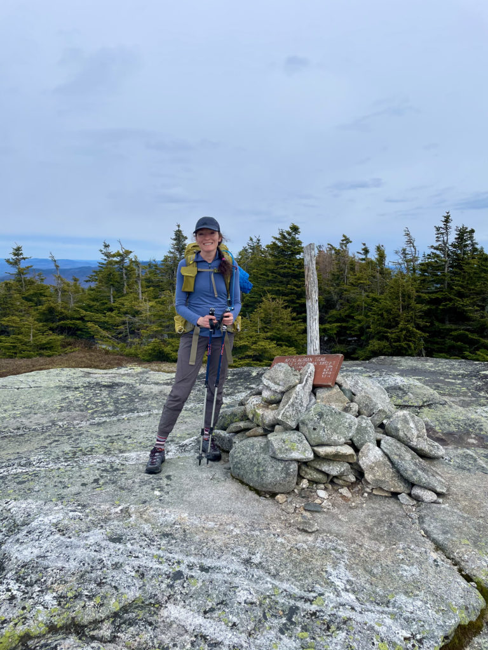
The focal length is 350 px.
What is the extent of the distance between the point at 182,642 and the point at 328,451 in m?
2.35

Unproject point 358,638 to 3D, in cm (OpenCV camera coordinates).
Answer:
(74, 203, 226)

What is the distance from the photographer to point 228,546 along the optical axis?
3.05m

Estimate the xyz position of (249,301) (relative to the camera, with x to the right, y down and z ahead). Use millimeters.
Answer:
(524, -2312, 33969)

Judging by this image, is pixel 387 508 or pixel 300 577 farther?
pixel 387 508

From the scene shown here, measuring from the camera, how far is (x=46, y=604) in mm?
2414

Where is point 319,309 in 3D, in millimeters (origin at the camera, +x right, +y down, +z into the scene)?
(6755, -1385, 31141)

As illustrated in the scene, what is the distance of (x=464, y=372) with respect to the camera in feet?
29.4

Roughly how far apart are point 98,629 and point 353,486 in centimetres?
288

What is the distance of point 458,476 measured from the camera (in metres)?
4.35

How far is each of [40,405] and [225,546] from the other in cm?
584

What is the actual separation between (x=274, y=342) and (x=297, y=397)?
13034mm

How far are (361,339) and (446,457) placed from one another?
79.1 feet

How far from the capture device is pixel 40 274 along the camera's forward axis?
42.7 metres

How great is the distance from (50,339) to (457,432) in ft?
81.8

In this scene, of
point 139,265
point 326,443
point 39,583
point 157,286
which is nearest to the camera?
point 39,583

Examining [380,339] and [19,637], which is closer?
[19,637]

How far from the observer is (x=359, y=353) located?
23.9 metres

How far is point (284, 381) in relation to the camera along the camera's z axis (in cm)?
484

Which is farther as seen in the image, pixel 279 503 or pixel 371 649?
pixel 279 503

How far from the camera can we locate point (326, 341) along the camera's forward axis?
2947 cm

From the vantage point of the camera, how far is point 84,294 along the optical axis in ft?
117

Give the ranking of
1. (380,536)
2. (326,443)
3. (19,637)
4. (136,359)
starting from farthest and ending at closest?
(136,359) → (326,443) → (380,536) → (19,637)
